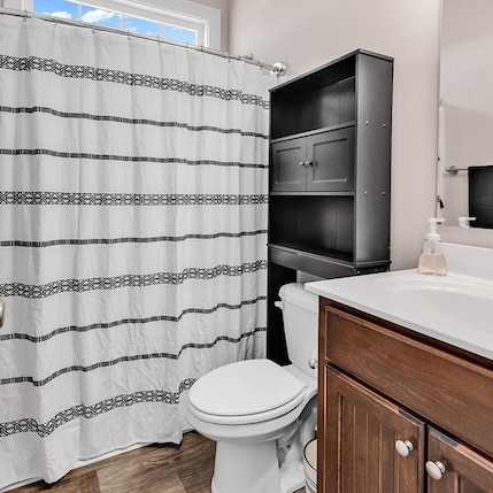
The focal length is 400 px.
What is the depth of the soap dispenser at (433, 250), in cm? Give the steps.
Opposite edges: (432, 217), (432, 275)
Physical size ≈ 19.2 cm
Size in pixels = 275 − 217 = 58 px
Distance = focal length × physical size ÷ size in pixels = 400 × 19.2 ÷ 58 = 132.4 cm
